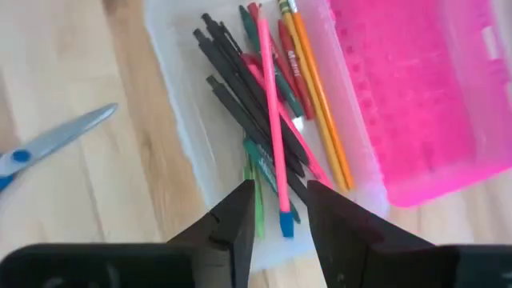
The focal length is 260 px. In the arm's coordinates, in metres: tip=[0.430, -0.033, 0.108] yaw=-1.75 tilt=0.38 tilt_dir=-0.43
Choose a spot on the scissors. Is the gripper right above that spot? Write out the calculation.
Scissors: pixel (20, 158)
Spot straight below the gripper: (257, 169)
Error right in the image ≈ -0.184 m
Error up in the image ≈ 0.008 m
Image right, in the arm's axes = (cos(yaw), sin(yaw)) = (cos(-1.75), sin(-1.75)) = (-0.178, -0.984)
Image up, in the arm's axes = (-sin(yaw), cos(yaw)) = (0.984, -0.178)
Move = error right · image right + error up · image up = -0.184 · (-0.178, -0.984) + 0.008 · (0.984, -0.178) = (0.041, 0.180) m
New position = tip + move = (0.430, -0.033) + (0.041, 0.180) = (0.471, 0.147) m
Distance to move = √(0.041² + 0.180²) = 0.185 m
Lined up (within 0.02 m)? 0.185 ≥ 0.02, so no
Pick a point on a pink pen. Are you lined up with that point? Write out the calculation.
Pink pen: pixel (315, 168)
Spot straight below the gripper: (257, 169)
Error right in the image ≈ 0.050 m
Error up in the image ≈ 0.001 m
Image right, in the arm's axes = (cos(yaw), sin(yaw)) = (cos(-1.75), sin(-1.75)) = (-0.178, -0.984)
Image up, in the arm's axes = (-sin(yaw), cos(yaw)) = (0.984, -0.178)
Move = error right · image right + error up · image up = 0.050 · (-0.178, -0.984) + 0.001 · (0.984, -0.178) = (-0.008, -0.049) m
New position = tip + move = (0.430, -0.033) + (-0.008, -0.049) = (0.422, -0.082) m
Distance to move = √((-0.008)² + (-0.049)²) = 0.050 m
Lined up (within 0.02 m)? 0.050 ≥ 0.02, so no
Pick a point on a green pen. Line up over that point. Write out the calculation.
Green pen: pixel (251, 29)
Spot straight below the gripper: (257, 169)
Error right in the image ≈ -0.005 m
Error up in the image ≈ 0.117 m
Image right, in the arm's axes = (cos(yaw), sin(yaw)) = (cos(-1.75), sin(-1.75)) = (-0.178, -0.984)
Image up, in the arm's axes = (-sin(yaw), cos(yaw)) = (0.984, -0.178)
Move = error right · image right + error up · image up = -0.005 · (-0.178, -0.984) + 0.117 · (0.984, -0.178) = (0.116, -0.016) m
New position = tip + move = (0.430, -0.033) + (0.116, -0.016) = (0.546, -0.049) m
Distance to move = √(0.116² + (-0.016)²) = 0.117 m
Lined up before moving (within 0.02 m)? 0.117 ≥ 0.02, so no
